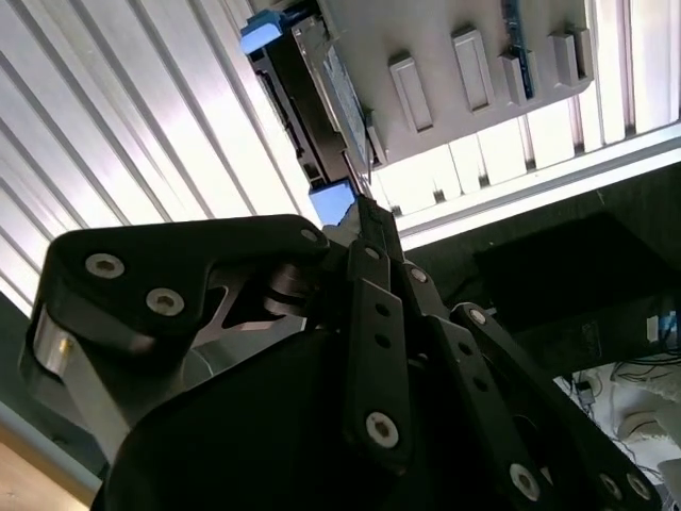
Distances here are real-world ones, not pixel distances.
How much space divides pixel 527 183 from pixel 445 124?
0.095 meters

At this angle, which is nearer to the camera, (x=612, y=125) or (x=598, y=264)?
(x=612, y=125)

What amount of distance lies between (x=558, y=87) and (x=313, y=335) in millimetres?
314

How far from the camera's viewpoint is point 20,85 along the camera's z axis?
329mm

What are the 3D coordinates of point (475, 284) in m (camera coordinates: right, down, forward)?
(0.455, 0.107, 1.410)

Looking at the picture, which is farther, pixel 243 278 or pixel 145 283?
pixel 243 278

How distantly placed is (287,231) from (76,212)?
0.364 metres

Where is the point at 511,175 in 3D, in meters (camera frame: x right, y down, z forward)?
(0.147, -0.066, 0.358)

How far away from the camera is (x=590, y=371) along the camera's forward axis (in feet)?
4.221

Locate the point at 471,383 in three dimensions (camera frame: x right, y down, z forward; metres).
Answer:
(0.026, 0.025, 0.082)

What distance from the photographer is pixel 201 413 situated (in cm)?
6.2

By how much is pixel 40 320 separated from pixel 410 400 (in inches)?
2.70

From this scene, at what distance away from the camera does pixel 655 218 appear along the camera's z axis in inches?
49.23

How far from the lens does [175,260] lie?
8.4 centimetres

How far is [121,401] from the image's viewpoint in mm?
67

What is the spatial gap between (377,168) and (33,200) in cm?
31.6

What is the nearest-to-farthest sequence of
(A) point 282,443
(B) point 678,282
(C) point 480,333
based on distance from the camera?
(A) point 282,443
(C) point 480,333
(B) point 678,282

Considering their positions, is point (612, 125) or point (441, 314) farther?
point (612, 125)

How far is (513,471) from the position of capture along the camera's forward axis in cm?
6.6

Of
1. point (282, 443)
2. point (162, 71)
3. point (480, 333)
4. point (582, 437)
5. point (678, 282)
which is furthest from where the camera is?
point (678, 282)

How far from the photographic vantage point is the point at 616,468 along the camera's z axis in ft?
0.266

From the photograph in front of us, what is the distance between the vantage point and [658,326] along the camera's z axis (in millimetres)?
1018

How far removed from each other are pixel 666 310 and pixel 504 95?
3.184 ft
